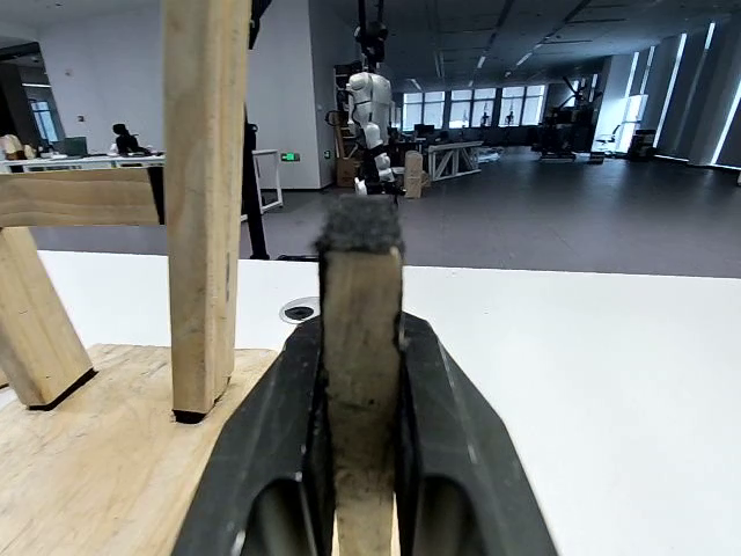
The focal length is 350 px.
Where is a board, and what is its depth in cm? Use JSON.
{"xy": [101, 472], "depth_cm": 14.6}
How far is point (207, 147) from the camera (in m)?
0.130
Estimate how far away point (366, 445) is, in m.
0.068
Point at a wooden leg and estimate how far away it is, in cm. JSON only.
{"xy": [204, 31], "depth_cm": 11.5}
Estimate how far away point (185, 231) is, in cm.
14.3
